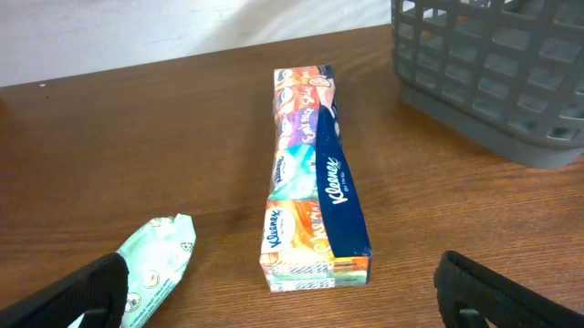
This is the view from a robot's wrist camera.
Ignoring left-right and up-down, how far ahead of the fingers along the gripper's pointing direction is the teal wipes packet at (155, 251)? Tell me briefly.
I'd say 105mm.
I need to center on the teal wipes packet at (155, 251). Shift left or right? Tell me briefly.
That's left.
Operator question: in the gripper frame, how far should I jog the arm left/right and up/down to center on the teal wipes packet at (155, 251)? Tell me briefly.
Shift 106mm to the left and 89mm down.
